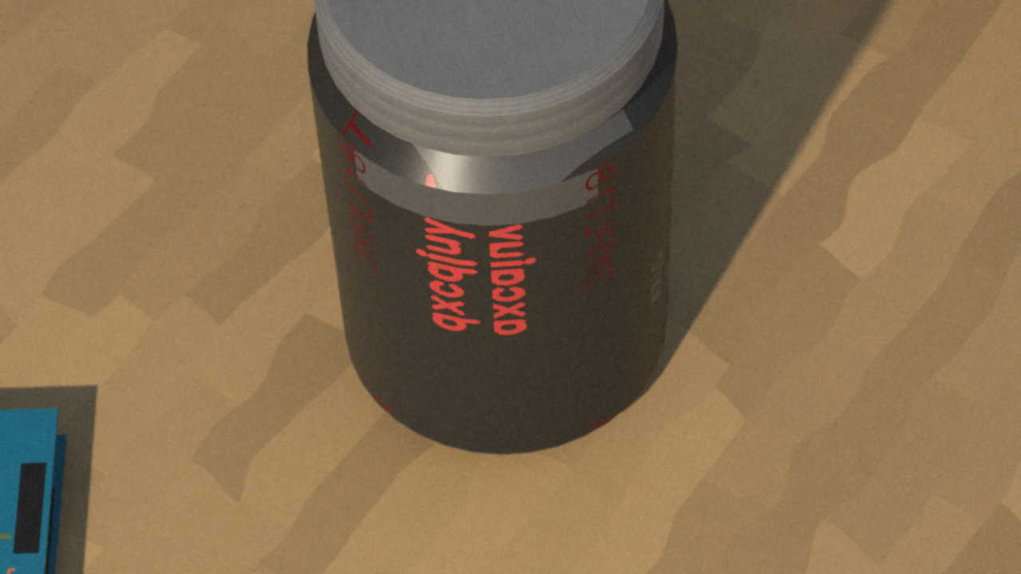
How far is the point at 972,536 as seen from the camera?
0.523 meters

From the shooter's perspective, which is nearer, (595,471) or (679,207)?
(595,471)

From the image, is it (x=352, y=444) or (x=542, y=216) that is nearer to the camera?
(x=542, y=216)

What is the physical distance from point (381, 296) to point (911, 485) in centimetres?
11.3

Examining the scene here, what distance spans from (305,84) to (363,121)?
0.129 m

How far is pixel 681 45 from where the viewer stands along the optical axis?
1.943 feet

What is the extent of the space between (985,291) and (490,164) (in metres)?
0.142

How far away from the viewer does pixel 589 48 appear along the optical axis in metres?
0.449

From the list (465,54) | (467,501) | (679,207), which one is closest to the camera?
(465,54)

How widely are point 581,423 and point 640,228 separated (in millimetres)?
54

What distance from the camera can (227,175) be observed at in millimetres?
576

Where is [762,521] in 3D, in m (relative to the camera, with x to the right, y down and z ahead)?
(0.049, 0.045, 0.526)

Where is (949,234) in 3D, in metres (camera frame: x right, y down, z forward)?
(0.091, -0.011, 0.563)

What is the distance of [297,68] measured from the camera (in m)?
0.592

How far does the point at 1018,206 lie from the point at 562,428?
11.3 centimetres

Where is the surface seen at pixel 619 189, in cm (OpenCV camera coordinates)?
(1.9, -1.7, 47.1)

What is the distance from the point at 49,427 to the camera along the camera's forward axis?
1.737ft

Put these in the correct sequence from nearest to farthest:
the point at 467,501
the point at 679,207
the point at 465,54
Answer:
the point at 465,54, the point at 467,501, the point at 679,207

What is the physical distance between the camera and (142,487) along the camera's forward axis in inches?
21.03

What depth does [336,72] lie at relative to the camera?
1.505ft

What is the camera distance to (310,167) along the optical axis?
57.7 centimetres

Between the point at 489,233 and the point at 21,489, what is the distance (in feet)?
0.379

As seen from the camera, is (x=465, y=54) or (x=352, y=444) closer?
(x=465, y=54)
